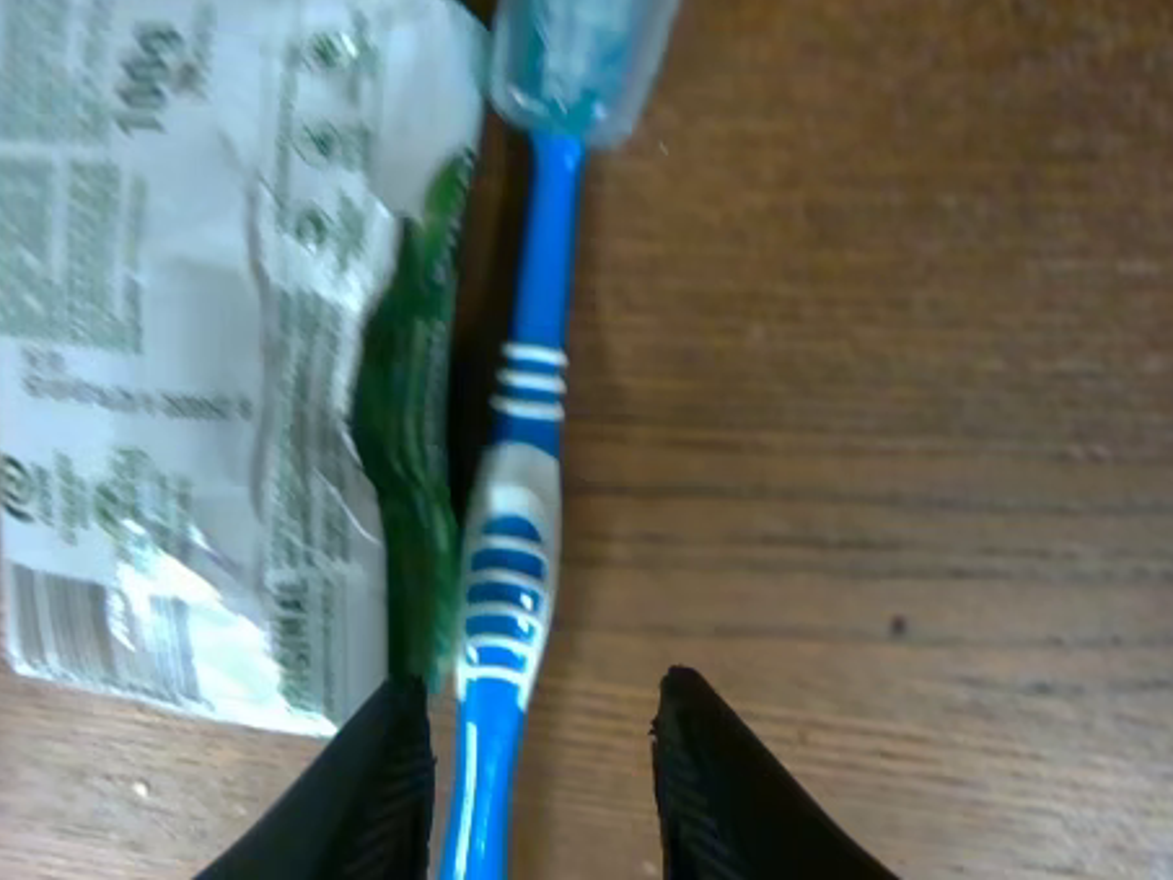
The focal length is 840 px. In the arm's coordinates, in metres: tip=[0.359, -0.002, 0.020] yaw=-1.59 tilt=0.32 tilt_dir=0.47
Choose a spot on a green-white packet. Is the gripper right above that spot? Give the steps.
Green-white packet: at (229, 112)
Where the gripper would land: (576, 616)
Error right in the image ≈ -0.033 m
Error up in the image ≈ 0.064 m
Image right, in the arm's axes = (cos(yaw), sin(yaw)) = (cos(-1.59), sin(-1.59)) = (-0.019, -1.000)
Image up, in the arm's axes = (-sin(yaw), cos(yaw)) = (1.000, -0.019)
Move = error right × image right + error up × image up = -0.033 × (-0.019, -1.000) + 0.064 × (1.000, -0.019) = (0.065, 0.032) m
Target = tip + move = (0.359, -0.002) + (0.065, 0.032) = (0.424, 0.030) m
Distance to move = √(0.065² + 0.032²) = 0.072 m
Lined up (within 0.02 m)? 0.072 ≥ 0.02, so no
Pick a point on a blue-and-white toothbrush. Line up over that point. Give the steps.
Blue-and-white toothbrush: at (586, 9)
Where the gripper would land: (576, 616)
Error right in the image ≈ 0.002 m
Error up in the image ≈ 0.077 m
Image right, in the arm's axes = (cos(yaw), sin(yaw)) = (cos(-1.59), sin(-1.59)) = (-0.019, -1.000)
Image up, in the arm's axes = (-sin(yaw), cos(yaw)) = (1.000, -0.019)
Move = error right × image right + error up × image up = 0.002 × (-0.019, -1.000) + 0.077 × (1.000, -0.019) = (0.077, -0.003) m
Target = tip + move = (0.359, -0.002) + (0.077, -0.003) = (0.436, -0.005) m
Distance to move = √(0.077² + (-0.003)²) = 0.077 m
Lined up to begin with (within 0.02 m)? 0.077 ≥ 0.02, so no
